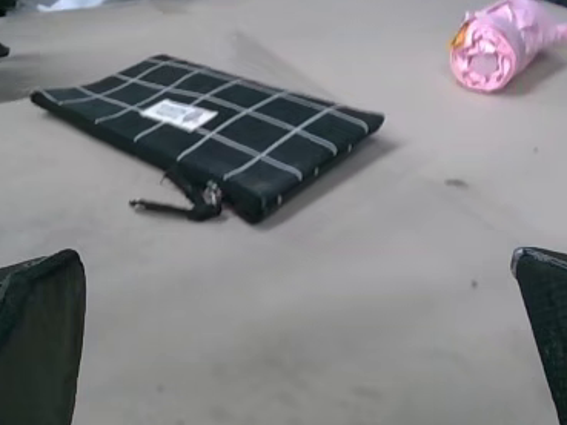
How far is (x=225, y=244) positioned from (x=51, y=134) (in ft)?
0.567

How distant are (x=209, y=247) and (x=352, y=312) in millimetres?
80

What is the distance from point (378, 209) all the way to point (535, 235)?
0.081 metres

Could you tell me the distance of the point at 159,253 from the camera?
29.8 cm

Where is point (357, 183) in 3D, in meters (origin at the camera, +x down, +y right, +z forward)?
(-0.017, 0.043, 0.365)

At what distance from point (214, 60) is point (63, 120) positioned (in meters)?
0.162

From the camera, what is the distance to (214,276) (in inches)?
11.29

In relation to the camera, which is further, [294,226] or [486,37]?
[486,37]

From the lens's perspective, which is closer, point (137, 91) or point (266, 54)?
point (137, 91)

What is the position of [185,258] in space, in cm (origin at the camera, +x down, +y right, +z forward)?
(2.3, -4.9, 29.7)

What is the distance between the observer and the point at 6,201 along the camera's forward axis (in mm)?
330

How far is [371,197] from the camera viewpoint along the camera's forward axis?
0.352m

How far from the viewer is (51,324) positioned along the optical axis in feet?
0.265

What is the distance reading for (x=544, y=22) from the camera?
0.504 meters

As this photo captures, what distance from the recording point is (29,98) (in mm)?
427

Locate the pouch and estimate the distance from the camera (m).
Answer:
(205, 129), 0.373 m

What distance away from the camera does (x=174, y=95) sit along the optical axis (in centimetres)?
42.1

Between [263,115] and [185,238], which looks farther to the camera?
[263,115]
